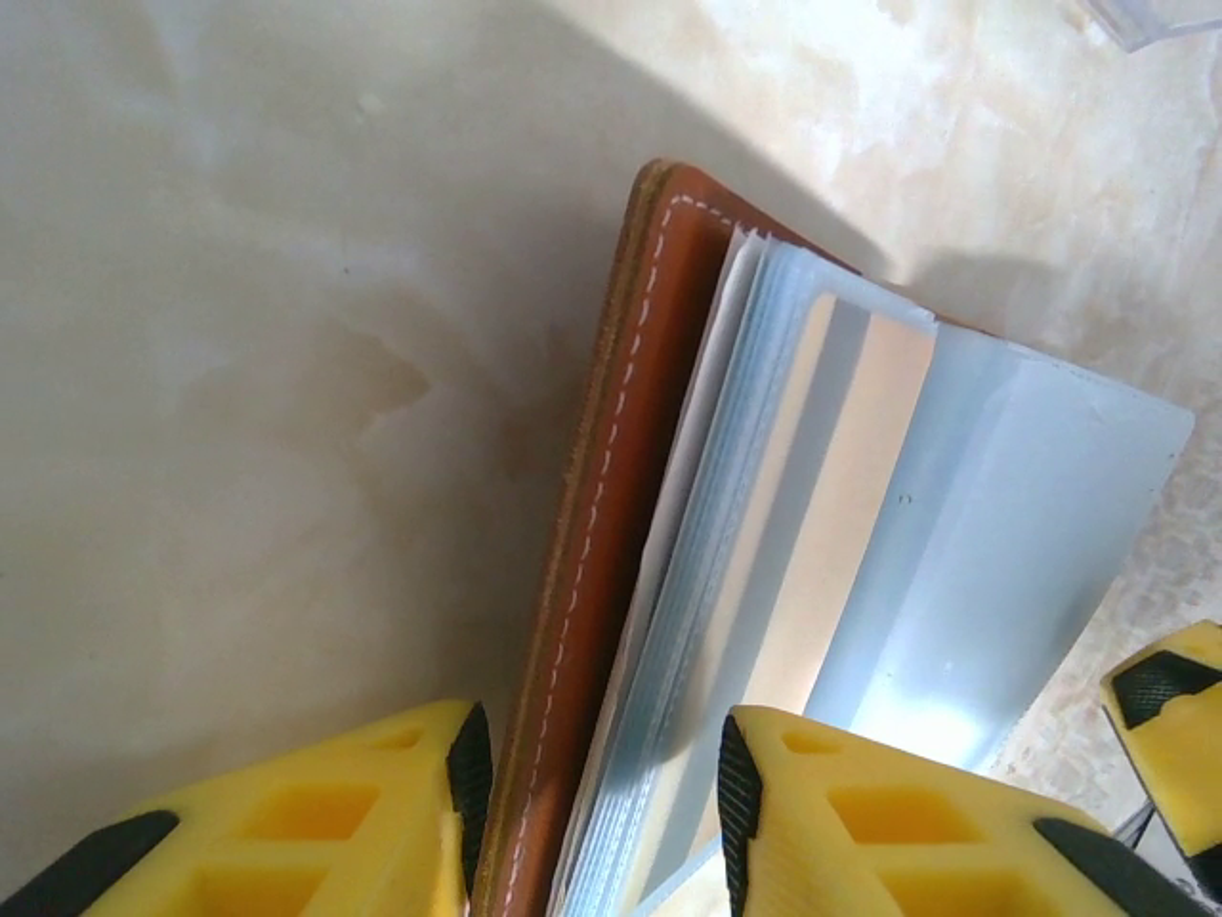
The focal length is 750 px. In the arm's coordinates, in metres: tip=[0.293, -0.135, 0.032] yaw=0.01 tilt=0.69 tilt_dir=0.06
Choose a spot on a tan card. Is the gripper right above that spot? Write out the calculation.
Tan card: at (852, 488)
Spot straight below the gripper: (604, 739)
Error right in the picture ≈ 0.044 m
Error up in the picture ≈ 0.023 m
Picture right, in the arm's axes = (cos(yaw), sin(yaw)) = (cos(0.01), sin(0.01)) = (1.000, 0.010)
Picture up, in the arm's axes = (-sin(yaw), cos(yaw)) = (-0.010, 1.000)
Move = error right × picture right + error up × picture up = 0.044 × (1.000, 0.010) + 0.023 × (-0.010, 1.000) = (0.044, 0.023) m
Goal = tip + move = (0.293, -0.135) + (0.044, 0.023) = (0.337, -0.112) m
Length of the move = √(0.044² + 0.023²) = 0.050 m
Lined up (within 0.02 m)? 0.050 ≥ 0.02, so no
